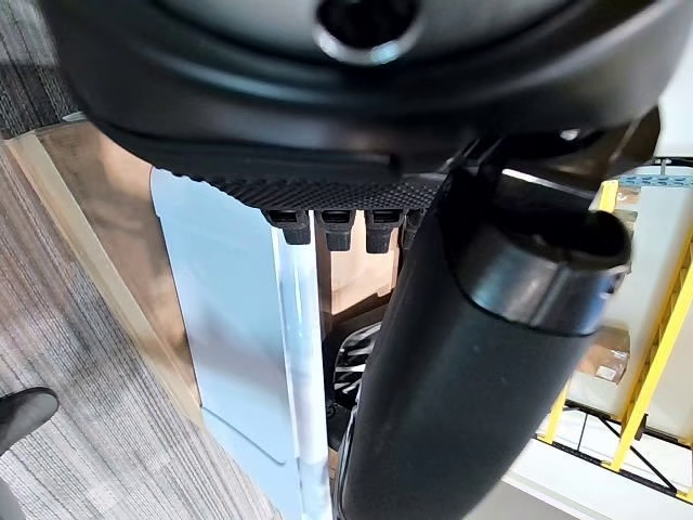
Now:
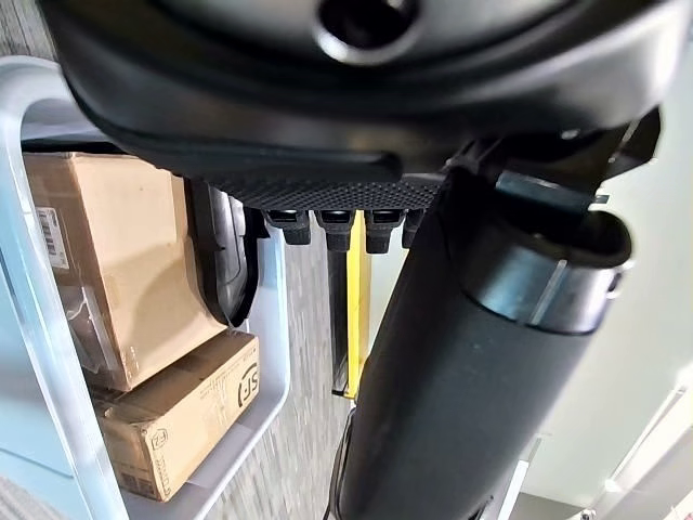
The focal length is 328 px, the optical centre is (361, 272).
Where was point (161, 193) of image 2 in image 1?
hidden
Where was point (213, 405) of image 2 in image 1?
hidden
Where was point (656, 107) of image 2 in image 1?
on the gripper
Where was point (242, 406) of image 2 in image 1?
hidden
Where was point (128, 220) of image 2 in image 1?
hidden
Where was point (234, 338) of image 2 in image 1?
hidden
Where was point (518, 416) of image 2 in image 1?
on the gripper
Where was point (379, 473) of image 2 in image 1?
on the gripper
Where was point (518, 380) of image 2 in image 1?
on the gripper
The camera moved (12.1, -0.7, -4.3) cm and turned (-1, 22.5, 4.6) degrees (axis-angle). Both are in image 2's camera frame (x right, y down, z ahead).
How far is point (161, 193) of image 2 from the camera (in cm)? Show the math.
Match in image 1: hidden, so can't triangulate
Estimated depth: about 45.7 cm
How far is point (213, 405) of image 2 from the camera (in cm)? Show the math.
Match in image 1: hidden, so can't triangulate
Estimated depth: about 55.7 cm
